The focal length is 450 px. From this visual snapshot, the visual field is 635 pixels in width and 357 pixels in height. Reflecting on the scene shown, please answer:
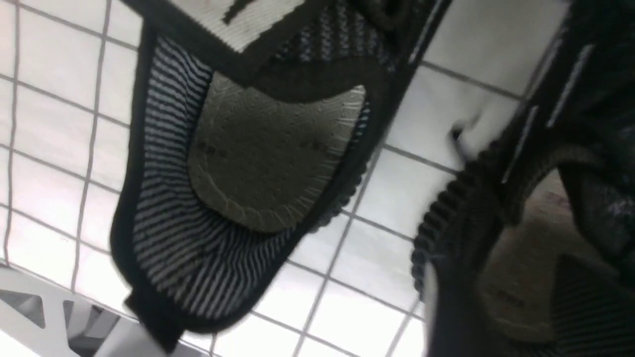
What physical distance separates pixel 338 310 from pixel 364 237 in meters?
0.048

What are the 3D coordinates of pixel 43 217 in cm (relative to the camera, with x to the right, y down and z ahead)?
(-16.6, 2.2, 27.2)

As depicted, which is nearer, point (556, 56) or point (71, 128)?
point (556, 56)

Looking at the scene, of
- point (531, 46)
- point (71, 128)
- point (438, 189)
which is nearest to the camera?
point (531, 46)

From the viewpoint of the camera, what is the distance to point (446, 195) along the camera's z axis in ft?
0.688

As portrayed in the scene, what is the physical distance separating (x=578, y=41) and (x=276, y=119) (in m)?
0.126

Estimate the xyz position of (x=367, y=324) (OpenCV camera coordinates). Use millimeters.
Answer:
(27, 78, 247)

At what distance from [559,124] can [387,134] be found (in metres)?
0.071

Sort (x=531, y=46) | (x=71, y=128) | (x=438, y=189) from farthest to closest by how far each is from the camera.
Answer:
(x=71, y=128) → (x=438, y=189) → (x=531, y=46)

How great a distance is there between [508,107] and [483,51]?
0.026m

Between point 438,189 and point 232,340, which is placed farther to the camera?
point 232,340

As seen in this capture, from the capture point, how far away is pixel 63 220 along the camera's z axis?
0.885 ft

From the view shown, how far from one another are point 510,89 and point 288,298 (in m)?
0.156

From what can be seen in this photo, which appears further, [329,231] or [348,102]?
[329,231]

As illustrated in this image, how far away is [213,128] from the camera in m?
0.196

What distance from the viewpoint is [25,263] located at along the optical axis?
11.34 inches

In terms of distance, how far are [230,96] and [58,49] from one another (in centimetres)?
10.7

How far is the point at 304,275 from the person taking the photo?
0.805 feet

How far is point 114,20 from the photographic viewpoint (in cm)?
22.0

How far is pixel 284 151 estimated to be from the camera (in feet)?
0.665

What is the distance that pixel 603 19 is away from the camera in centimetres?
17.0

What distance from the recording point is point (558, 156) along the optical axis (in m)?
0.185

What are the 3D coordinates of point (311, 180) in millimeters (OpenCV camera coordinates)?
(-3, -1, 205)
